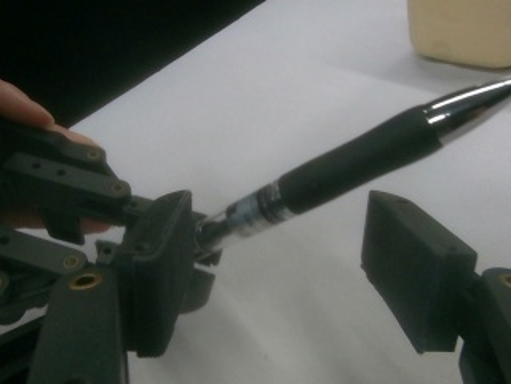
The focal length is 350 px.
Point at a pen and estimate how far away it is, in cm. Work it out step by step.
Location: (358, 160)
Edge pixels: (350, 142), (369, 180)
Size in the image = √((369 − 350)² + (180 − 142)²) = 42 px
Physical size ≈ 1.0 cm
Distance = focal length × physical size / size in the image = 350 × 1.0 / 42 = 8.3 cm
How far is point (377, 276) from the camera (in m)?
0.092
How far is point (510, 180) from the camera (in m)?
0.166
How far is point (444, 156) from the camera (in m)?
0.189
